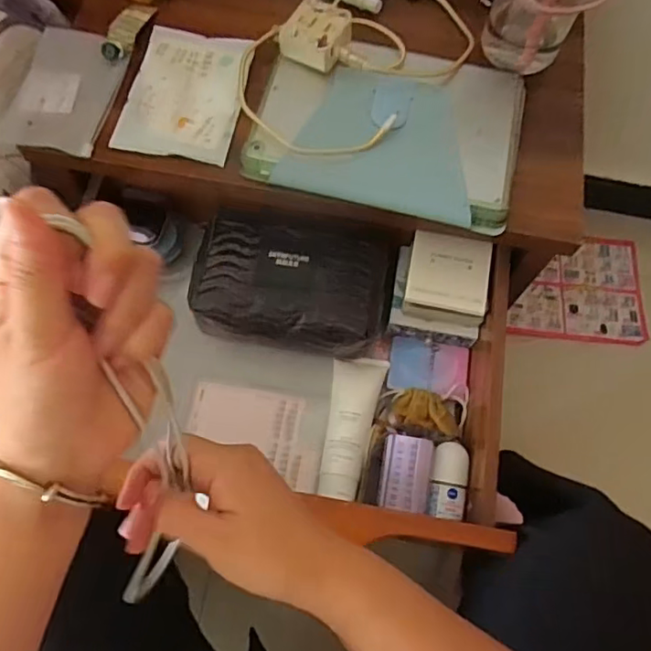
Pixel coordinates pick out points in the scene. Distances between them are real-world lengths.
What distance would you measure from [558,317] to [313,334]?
1.942ft

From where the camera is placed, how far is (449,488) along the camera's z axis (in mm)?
530

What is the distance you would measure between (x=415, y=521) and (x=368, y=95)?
0.40 m

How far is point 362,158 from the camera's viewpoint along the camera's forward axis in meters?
0.54

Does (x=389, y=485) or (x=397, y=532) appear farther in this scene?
(x=389, y=485)

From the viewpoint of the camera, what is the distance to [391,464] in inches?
20.84

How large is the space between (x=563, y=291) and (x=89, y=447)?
0.94 m

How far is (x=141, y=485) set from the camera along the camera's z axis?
29.6cm

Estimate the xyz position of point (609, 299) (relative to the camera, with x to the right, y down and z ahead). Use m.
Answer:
(0.502, -0.046, 1.006)

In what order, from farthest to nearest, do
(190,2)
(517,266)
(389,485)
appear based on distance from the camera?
1. (190,2)
2. (517,266)
3. (389,485)

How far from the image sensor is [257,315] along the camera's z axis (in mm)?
564

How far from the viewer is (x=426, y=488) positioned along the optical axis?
20.69 inches

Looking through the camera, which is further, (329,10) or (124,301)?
(329,10)

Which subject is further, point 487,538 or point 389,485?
point 389,485

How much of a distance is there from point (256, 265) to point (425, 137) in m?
0.21

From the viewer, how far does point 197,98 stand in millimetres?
570

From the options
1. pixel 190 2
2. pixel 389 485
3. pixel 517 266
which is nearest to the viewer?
pixel 389 485

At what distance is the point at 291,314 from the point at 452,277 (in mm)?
168

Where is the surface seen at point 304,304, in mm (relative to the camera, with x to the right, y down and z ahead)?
(-20, -21, 564)

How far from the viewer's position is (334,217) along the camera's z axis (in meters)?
0.57

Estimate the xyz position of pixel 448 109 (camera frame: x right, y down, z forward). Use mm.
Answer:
(121, -213, 560)

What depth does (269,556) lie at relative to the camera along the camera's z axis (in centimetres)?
27.6

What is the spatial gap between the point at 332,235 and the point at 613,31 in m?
1.31
